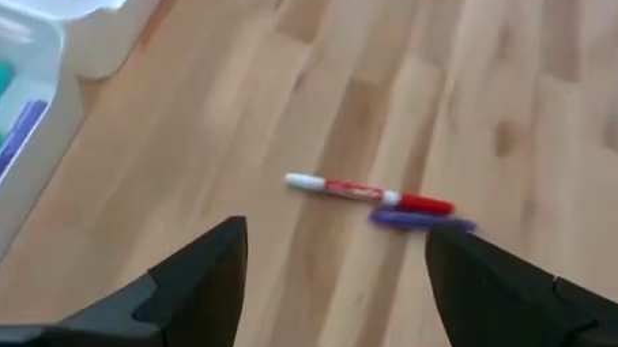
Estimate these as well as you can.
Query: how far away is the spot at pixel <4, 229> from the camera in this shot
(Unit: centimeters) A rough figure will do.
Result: I'd estimate 29 cm.
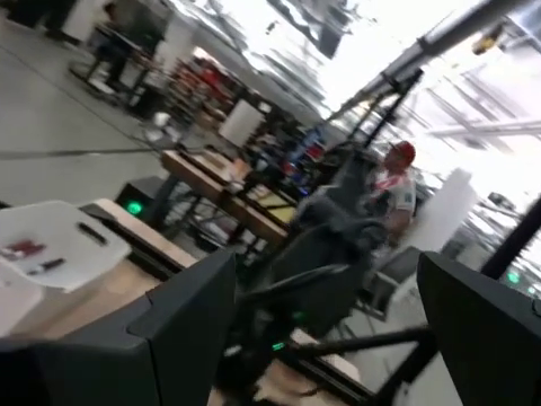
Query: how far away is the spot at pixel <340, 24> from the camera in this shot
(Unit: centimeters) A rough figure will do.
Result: I'd estimate 358 cm.
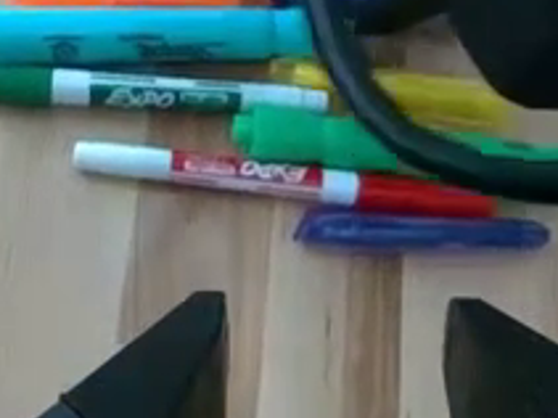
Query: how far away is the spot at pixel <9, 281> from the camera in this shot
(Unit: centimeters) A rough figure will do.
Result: I'd estimate 25 cm.
